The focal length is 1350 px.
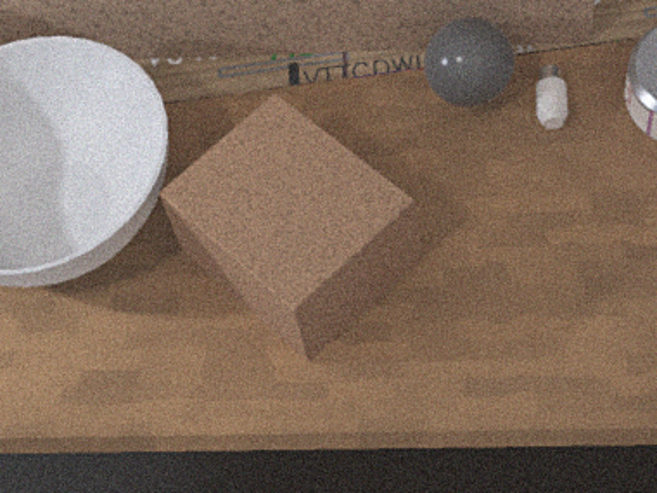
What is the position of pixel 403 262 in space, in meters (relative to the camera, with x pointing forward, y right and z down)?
(0.823, 0.045, 0.010)

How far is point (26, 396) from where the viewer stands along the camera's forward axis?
32.33 inches

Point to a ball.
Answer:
(469,63)

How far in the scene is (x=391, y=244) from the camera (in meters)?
0.795

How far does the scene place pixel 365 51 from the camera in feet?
3.036

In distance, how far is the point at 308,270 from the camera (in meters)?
0.765

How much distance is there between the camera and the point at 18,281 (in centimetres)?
79.5

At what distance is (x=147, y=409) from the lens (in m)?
0.808

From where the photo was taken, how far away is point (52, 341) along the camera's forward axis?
83.9 centimetres

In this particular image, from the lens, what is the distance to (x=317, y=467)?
4.837 feet

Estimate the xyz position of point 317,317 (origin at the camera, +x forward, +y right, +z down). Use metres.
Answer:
(0.781, -0.007, 0.041)
